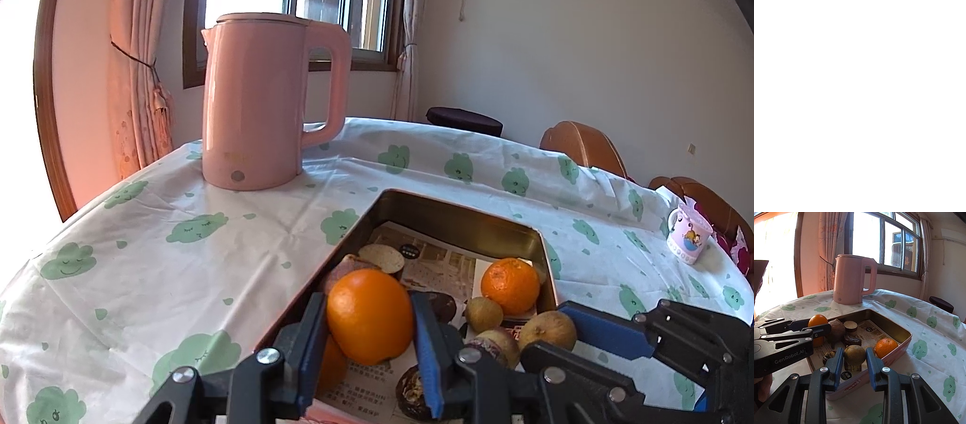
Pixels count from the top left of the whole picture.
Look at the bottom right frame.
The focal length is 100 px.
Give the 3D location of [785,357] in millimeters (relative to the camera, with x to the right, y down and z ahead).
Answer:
(-64, 33, 63)

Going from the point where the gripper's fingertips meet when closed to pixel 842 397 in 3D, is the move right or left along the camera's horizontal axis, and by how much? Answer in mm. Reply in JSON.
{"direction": "left", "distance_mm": 18}

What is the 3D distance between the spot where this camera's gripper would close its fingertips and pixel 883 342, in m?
0.073

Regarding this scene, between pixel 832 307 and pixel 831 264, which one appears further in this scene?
pixel 831 264

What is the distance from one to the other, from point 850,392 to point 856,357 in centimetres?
7.1

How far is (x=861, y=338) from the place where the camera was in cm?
24.1

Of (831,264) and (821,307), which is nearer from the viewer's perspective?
(821,307)

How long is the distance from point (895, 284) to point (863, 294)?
4.371 feet

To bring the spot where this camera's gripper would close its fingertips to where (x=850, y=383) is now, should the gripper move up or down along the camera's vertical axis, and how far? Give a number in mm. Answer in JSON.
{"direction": "down", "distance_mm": 37}

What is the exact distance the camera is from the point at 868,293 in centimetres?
41.7

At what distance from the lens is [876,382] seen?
0.209ft

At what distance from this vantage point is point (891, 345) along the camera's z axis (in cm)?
16.9

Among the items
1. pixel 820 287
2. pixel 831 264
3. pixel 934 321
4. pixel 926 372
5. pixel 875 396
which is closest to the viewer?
pixel 875 396

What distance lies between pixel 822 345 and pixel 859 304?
0.901 feet

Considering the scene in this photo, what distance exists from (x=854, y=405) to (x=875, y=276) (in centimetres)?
40.8

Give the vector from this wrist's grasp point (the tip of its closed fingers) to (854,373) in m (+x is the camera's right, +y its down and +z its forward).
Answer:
(-0.001, 0.051, 0.026)

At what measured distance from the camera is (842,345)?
21.2cm

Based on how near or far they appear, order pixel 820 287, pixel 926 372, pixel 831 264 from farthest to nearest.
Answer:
pixel 820 287 → pixel 831 264 → pixel 926 372

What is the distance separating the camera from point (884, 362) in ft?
0.462

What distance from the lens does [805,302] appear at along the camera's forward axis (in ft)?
1.256

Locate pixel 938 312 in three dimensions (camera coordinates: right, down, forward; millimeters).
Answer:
(314, -30, 310)

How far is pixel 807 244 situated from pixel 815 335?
106.5cm

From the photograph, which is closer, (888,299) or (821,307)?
(821,307)

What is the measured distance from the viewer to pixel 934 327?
0.300 metres

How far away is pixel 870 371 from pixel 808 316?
0.312 metres

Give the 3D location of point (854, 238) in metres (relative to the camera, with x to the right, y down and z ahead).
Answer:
(-0.043, -1.016, 0.987)

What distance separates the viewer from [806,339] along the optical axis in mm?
93
